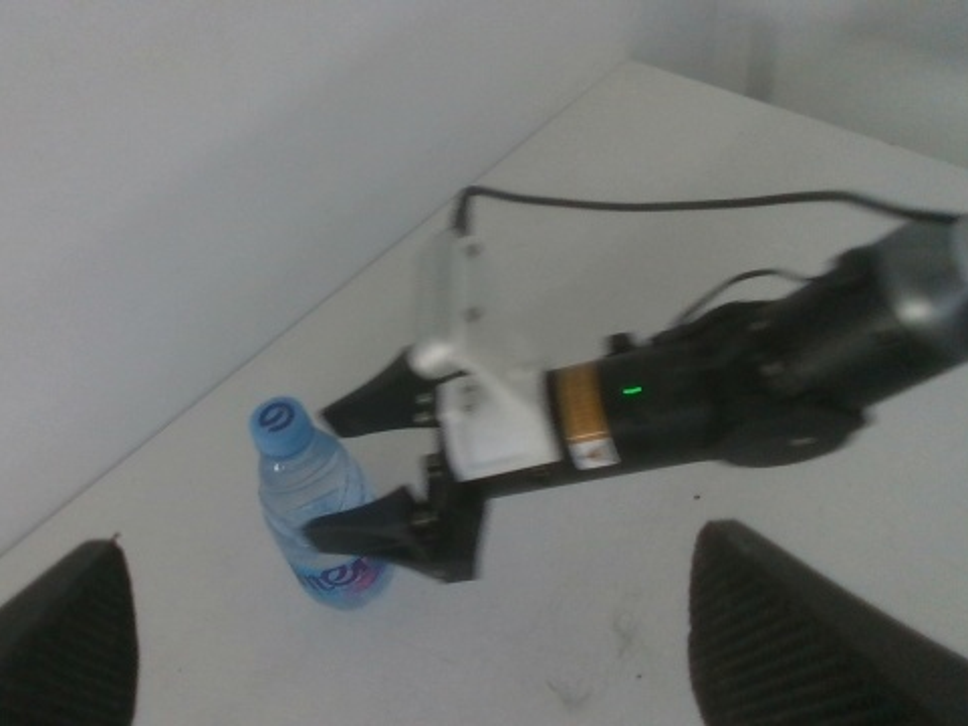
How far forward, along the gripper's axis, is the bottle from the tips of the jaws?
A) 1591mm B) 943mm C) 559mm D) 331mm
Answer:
D
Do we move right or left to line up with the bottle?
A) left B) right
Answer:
A
